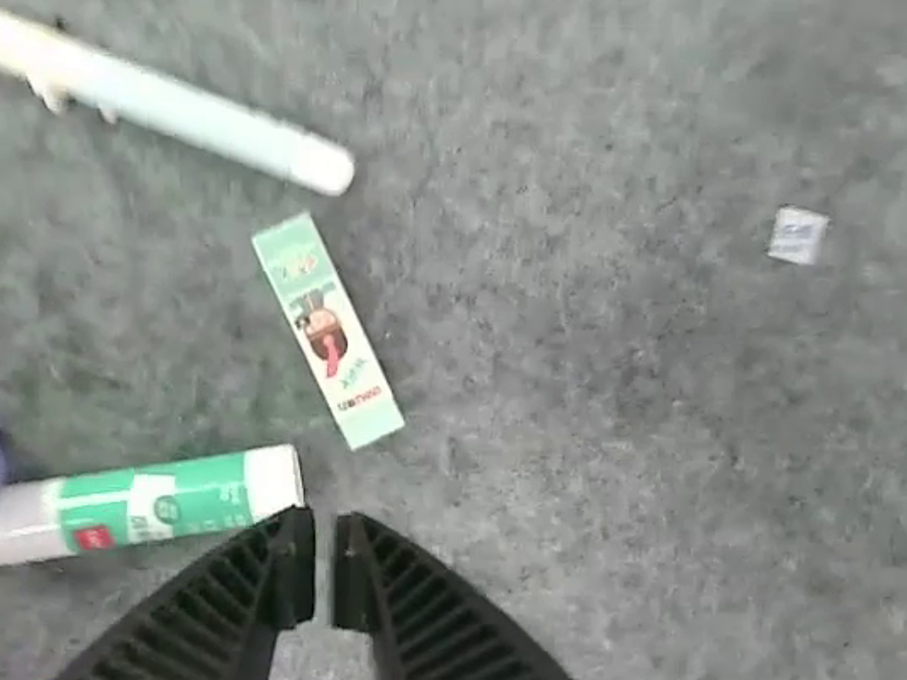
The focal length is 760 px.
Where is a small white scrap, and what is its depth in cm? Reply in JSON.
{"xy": [794, 234], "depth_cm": 21.4}
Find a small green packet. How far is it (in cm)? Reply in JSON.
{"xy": [329, 331], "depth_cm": 19.7}
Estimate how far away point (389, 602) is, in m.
0.114
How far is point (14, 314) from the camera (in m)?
0.204
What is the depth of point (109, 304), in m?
0.205
